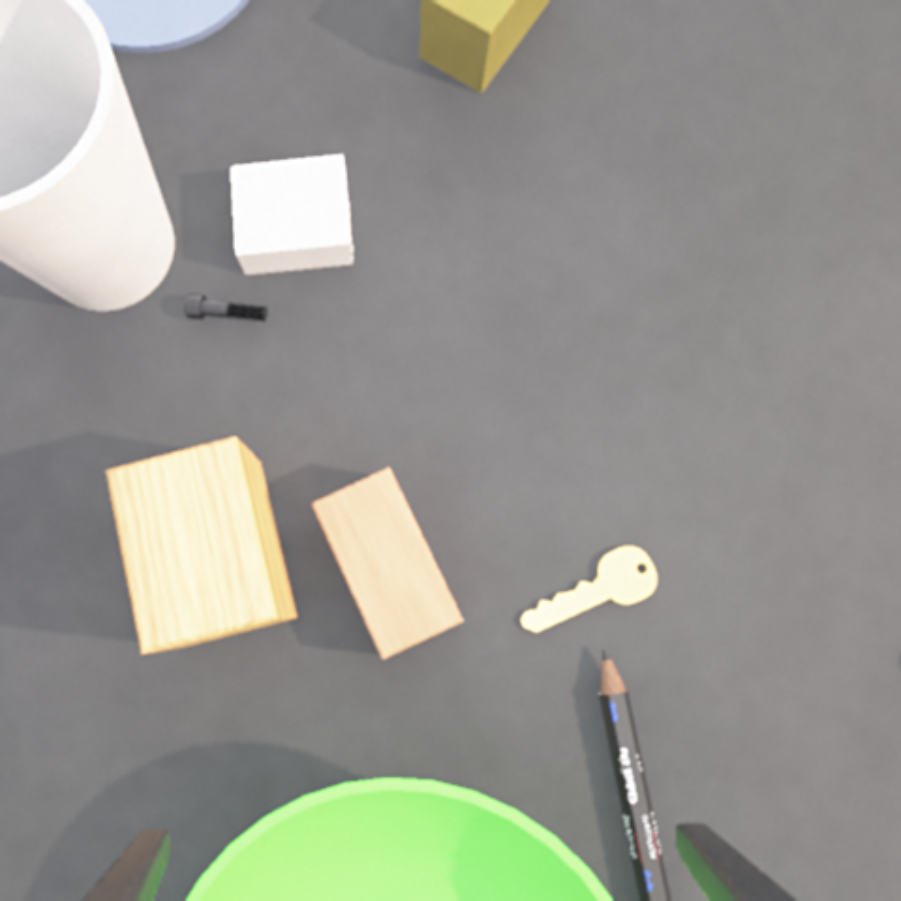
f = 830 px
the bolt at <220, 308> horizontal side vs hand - left
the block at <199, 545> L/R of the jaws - left
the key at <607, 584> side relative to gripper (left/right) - right
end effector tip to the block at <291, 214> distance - 22 cm
